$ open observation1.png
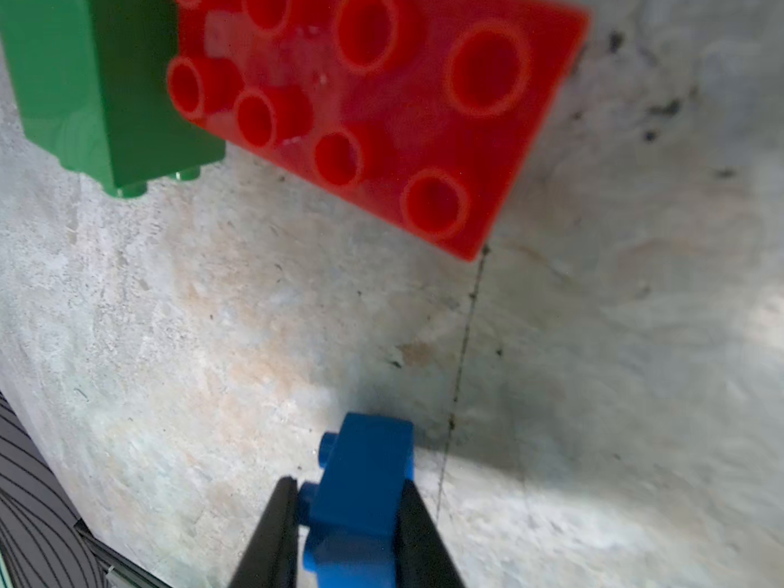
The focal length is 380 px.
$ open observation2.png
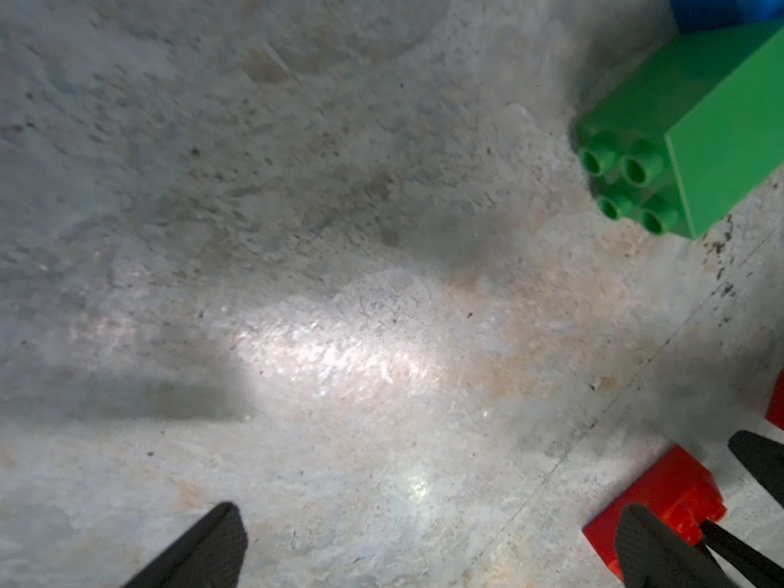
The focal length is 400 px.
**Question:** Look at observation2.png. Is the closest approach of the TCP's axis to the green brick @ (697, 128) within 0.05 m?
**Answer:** no

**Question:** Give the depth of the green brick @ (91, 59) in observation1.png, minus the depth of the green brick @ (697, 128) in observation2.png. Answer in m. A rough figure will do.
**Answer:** -0.03 m

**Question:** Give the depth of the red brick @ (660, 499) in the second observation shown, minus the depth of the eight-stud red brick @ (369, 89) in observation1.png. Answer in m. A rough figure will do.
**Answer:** 0.14 m

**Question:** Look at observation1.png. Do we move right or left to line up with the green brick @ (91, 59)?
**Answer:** left

